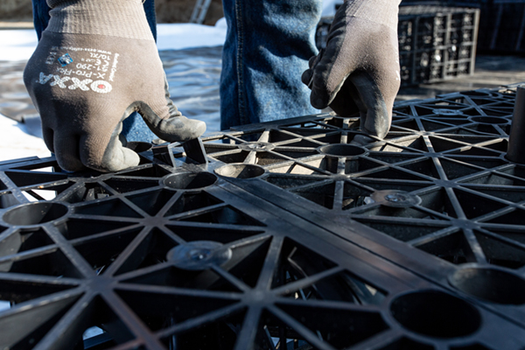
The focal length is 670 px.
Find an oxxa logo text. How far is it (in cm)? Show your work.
Location: (75, 83)
Edges: (38, 78), (112, 88)
Apparent span = √((112 − 38)² + (88 − 78)²) = 75 px
Actual span ≈ 6.8 cm
Depth = focal length × actual span ÷ apparent span = 670 × 6.8 ÷ 75 = 60.7 cm
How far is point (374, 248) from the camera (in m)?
0.500
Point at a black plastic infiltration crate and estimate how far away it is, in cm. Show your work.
Location: (430, 43)
Edges: (317, 38), (474, 45)
Apparent span = √((474 − 317)² + (45 − 38)²) = 157 px
Actual span ≈ 55.4 cm
Depth = focal length × actual span ÷ apparent span = 670 × 55.4 ÷ 157 = 236.4 cm
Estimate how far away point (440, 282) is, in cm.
46.0
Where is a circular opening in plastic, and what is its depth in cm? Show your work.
Location: (436, 314)
Edges: (390, 306), (480, 322)
Apparent span = √((480 − 390)² + (322 − 306)²) = 91 px
Actual span ≈ 6.2 cm
Depth = focal length × actual span ÷ apparent span = 670 × 6.2 ÷ 91 = 45.6 cm
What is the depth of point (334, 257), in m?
0.491
